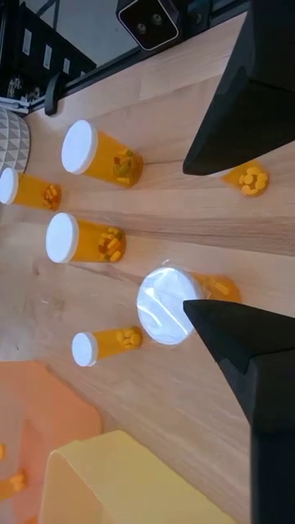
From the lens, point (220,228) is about 20.4 cm away.
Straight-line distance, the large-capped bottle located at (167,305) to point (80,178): 24.2 cm.
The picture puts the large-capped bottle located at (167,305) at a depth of 15.2 cm.
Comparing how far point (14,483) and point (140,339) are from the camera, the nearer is point (140,339).
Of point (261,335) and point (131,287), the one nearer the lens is point (261,335).
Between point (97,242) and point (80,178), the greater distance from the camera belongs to point (80,178).
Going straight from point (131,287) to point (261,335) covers 19.9 cm.
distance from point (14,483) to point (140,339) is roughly 31.6 cm
